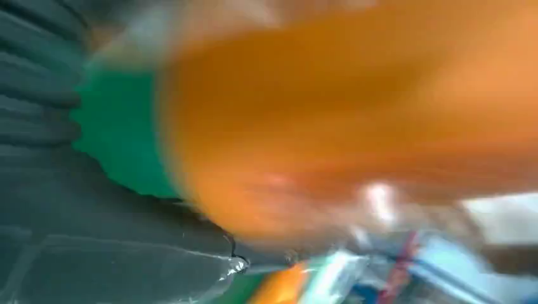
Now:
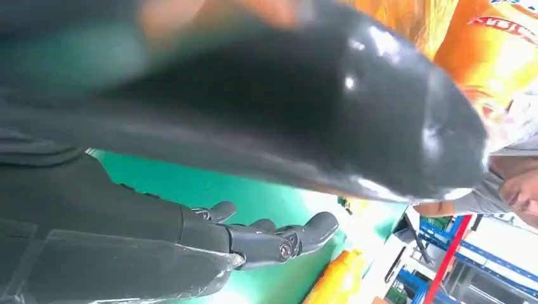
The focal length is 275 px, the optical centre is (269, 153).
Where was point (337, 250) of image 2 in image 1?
hidden
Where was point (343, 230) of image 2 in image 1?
hidden
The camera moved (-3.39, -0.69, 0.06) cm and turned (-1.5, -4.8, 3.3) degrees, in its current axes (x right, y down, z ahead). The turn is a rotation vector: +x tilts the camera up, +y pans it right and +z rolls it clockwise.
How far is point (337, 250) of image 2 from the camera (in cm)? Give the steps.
In image 1: hidden, so can't triangulate
Depth ≈ 56.5 cm
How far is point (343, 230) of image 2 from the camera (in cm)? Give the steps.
In image 1: hidden, so can't triangulate
Depth ≈ 54.1 cm
